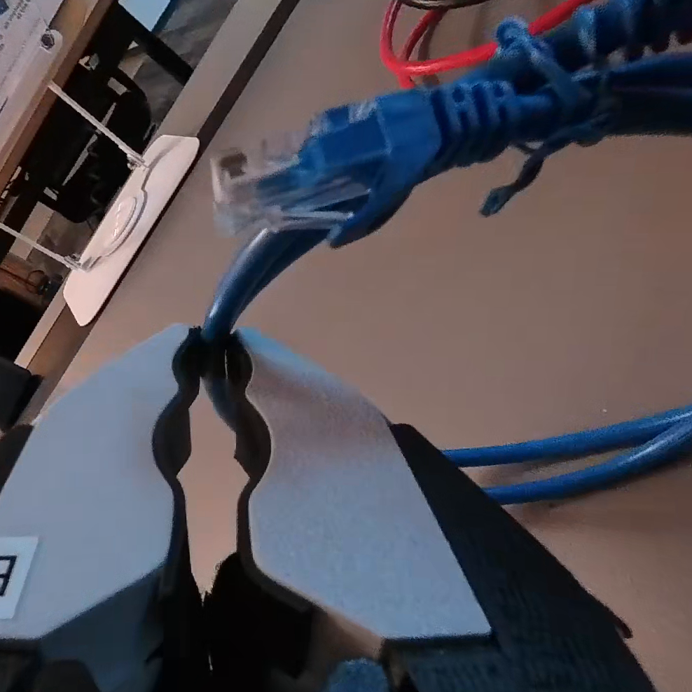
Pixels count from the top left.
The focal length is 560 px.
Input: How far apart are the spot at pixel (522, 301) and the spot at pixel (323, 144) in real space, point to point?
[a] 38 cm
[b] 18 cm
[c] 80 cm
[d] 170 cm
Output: [b]
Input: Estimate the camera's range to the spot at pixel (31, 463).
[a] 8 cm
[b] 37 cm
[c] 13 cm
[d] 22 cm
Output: [a]
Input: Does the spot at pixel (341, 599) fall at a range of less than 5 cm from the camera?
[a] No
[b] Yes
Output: [a]
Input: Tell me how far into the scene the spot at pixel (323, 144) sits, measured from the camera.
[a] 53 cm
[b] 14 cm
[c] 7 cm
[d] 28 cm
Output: [c]
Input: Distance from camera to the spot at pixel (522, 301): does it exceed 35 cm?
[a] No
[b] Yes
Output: [a]
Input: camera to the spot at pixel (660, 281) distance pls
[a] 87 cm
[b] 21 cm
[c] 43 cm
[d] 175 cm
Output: [b]
